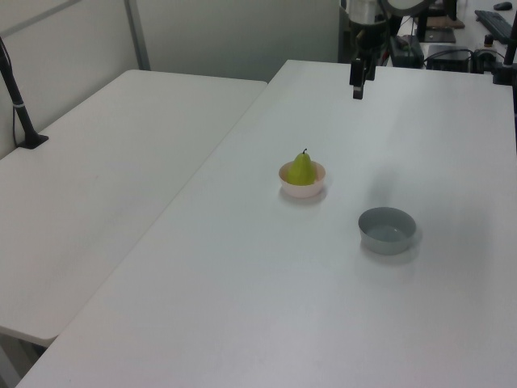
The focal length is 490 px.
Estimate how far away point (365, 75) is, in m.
1.084
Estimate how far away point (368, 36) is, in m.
1.033
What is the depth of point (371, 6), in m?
0.985
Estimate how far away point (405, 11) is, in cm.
88.3
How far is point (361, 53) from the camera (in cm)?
106.2
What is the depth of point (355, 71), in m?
1.058
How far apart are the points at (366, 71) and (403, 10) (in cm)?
20.9
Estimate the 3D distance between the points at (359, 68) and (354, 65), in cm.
1.2
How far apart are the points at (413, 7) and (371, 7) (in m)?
0.130
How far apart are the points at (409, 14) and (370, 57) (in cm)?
18.8
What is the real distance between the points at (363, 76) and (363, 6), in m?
0.153
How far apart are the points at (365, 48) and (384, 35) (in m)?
0.046
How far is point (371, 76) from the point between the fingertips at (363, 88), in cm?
4.5
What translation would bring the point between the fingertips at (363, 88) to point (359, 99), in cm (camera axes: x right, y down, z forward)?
-1.7, 3.1, -3.5
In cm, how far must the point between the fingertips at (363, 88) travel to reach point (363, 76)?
7.4
